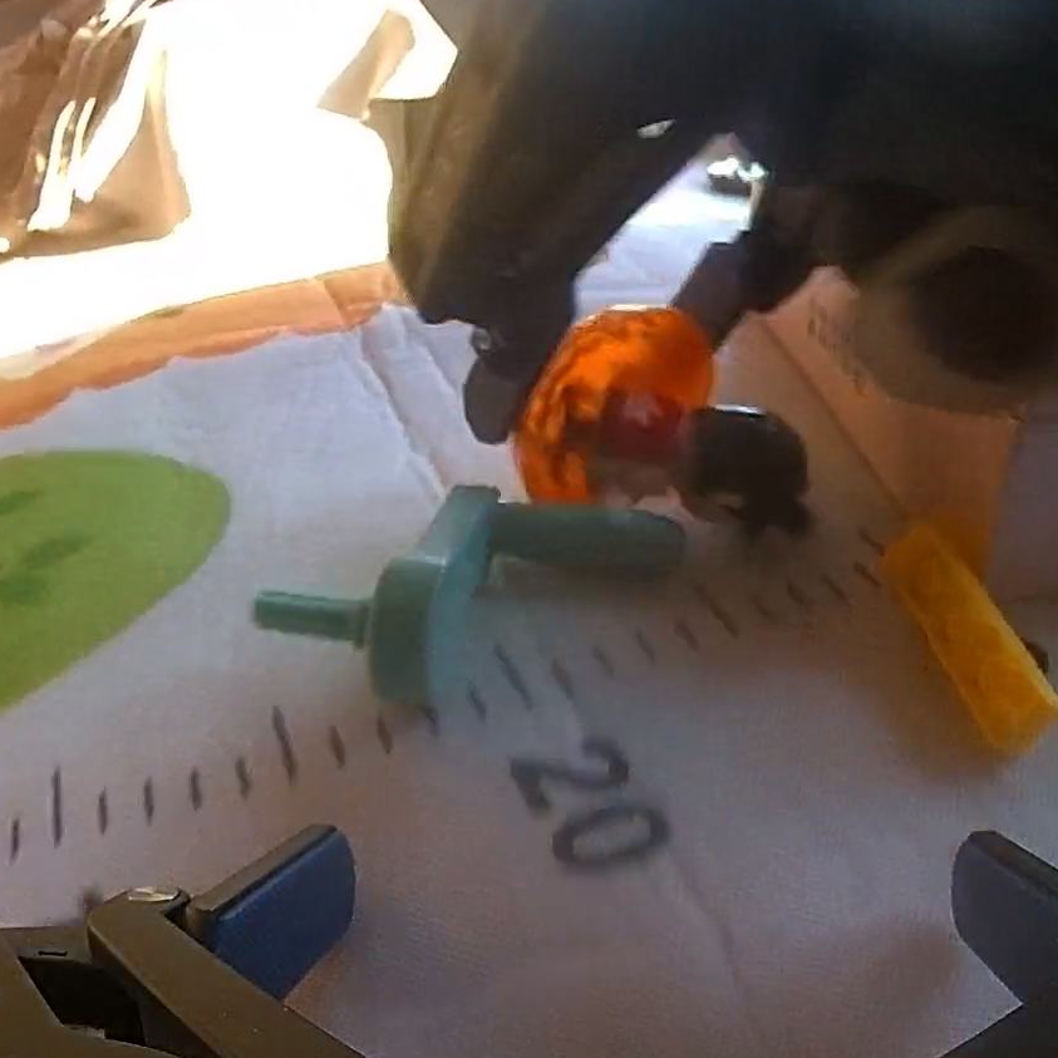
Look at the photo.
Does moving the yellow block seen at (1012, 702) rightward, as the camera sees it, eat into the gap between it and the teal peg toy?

no

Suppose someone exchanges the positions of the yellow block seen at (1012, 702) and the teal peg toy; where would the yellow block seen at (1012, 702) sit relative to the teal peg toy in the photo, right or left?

left

